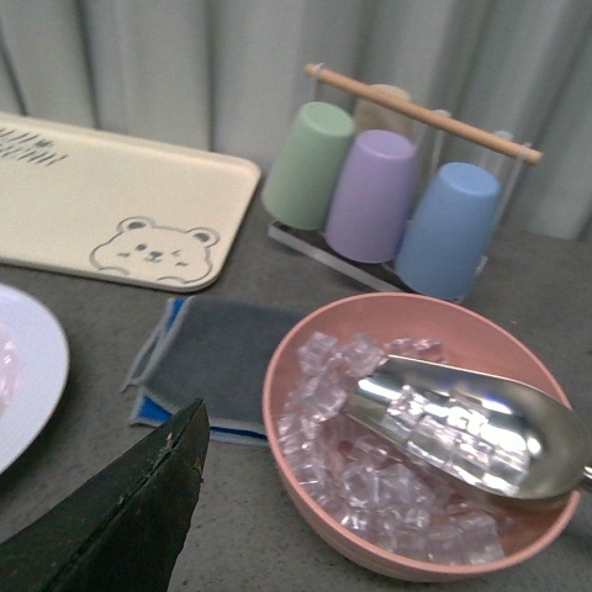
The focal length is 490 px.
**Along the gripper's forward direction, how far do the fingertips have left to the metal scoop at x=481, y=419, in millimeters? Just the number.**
157

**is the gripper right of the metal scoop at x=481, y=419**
No.

